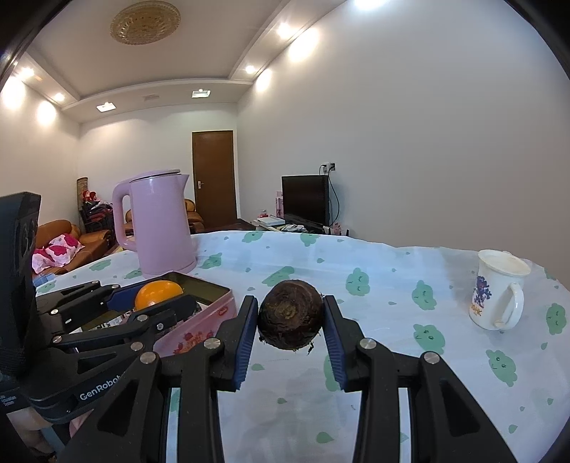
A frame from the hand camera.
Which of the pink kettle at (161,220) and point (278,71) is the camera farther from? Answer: Farther: point (278,71)
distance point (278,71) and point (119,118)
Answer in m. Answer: Roughly 3.30 metres in a straight line.
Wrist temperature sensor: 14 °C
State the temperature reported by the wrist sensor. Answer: 14 °C
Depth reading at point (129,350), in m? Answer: Looks like 0.08 metres.
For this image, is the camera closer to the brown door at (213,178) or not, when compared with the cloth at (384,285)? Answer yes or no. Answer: No.
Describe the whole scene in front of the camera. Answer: A black gripper reaches over a table covered with a pale cloth patterned with green shapes, with a dark round object between its fingers. A tall pinkish-purple pitcher and a pink box stand on the left, and a white mug with a purple design stands on the right. Behind the table is a room with pale walls, a brown door, a black screen and brown seating.
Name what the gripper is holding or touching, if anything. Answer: A dark brown, round object
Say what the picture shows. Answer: The picture shows a black robotic gripper with a dark round object at its fingertips above a table with a pitcher, a pink box and a mug, in a bright room.
